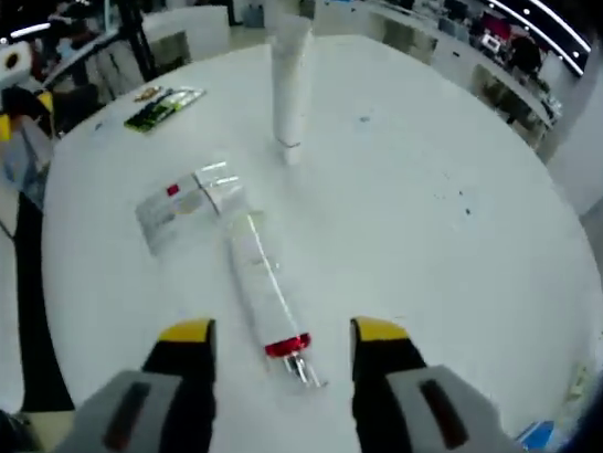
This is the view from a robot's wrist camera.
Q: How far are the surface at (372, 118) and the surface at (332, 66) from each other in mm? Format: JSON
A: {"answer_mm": 238}
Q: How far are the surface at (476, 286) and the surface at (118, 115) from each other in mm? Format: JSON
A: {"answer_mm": 719}
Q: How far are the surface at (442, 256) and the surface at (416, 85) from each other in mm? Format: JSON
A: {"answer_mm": 488}
